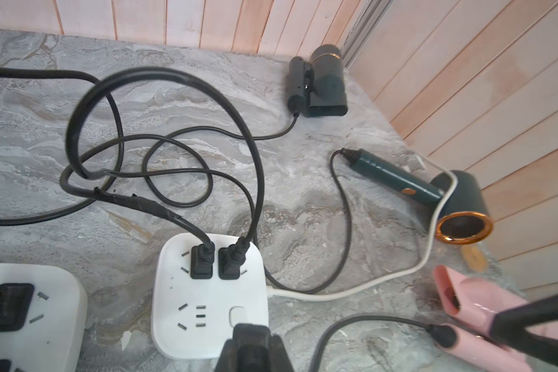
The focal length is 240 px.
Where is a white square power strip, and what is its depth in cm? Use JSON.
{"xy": [199, 309], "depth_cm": 18.9}
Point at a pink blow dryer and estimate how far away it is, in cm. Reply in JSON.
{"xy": [474, 299], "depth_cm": 29.5}
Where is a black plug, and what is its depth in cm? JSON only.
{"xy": [232, 255], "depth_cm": 19.4}
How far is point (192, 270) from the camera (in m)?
0.196
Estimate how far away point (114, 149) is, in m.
0.260
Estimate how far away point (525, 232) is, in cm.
45.9
